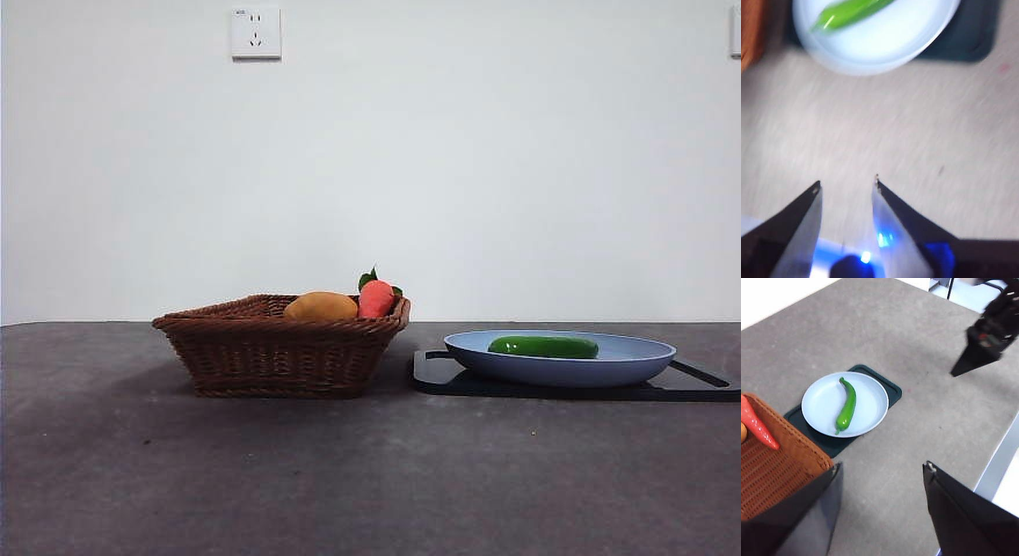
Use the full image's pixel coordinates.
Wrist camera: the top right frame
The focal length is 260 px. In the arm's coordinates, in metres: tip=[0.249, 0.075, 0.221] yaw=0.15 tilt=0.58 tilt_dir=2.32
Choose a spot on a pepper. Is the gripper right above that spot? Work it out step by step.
Pepper: pixel (855, 9)
Going straight down, the gripper lands at: (908, 178)
Offset right in the image ≈ -0.053 m
Offset up in the image ≈ 0.198 m
Image right, in the arm's axes = (cos(yaw), sin(yaw)) = (cos(0.15), sin(0.15)) = (0.989, 0.149)
Image up, in the arm's axes = (-sin(yaw), cos(yaw)) = (-0.149, 0.989)
Move = offset right · image right + offset up · image up = -0.053 · (0.989, 0.149) + 0.198 · (-0.149, 0.989) = (-0.082, 0.188) m
Goal = tip + move = (0.249, 0.075) + (-0.082, 0.188) = (0.167, 0.263) m
Distance to move = √((-0.082)² + 0.188²) = 0.205 m
Lined up (within 0.02 m)? 0.205 ≥ 0.02, so no
